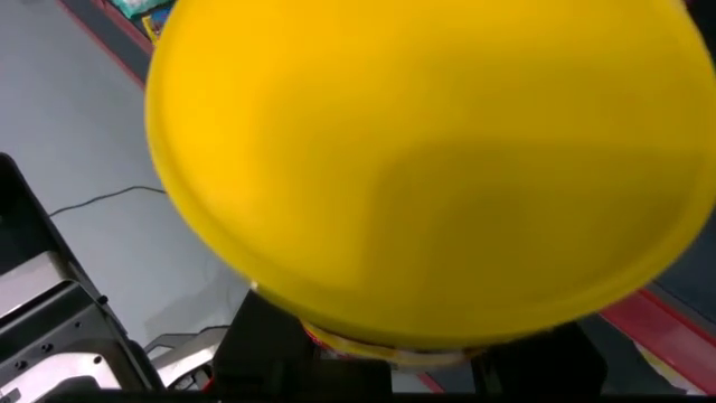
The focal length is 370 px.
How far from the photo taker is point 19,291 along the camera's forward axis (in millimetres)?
428

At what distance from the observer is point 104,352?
0.405 meters

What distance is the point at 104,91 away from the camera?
1.649m

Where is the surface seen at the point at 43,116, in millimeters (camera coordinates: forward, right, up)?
(1583, -1346, 373)

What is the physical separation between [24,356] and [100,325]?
76 mm

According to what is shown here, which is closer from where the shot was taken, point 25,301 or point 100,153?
point 25,301

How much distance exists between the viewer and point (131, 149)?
1.516 metres

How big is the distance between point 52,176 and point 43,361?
140.8cm

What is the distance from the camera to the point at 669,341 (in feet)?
0.904

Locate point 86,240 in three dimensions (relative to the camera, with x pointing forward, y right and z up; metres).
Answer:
(1.371, -1.003, -0.136)

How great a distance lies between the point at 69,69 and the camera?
1698mm

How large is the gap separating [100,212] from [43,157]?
37.2 centimetres

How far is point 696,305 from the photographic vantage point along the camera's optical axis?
0.866ft

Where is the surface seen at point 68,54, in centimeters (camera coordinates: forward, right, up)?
(173.8, -135.8, 70.5)

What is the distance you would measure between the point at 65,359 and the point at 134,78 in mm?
1629

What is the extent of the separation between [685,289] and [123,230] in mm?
1580

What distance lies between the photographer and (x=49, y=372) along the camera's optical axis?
0.393 meters

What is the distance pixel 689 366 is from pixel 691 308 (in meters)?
0.047

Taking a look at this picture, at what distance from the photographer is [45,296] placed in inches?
16.92
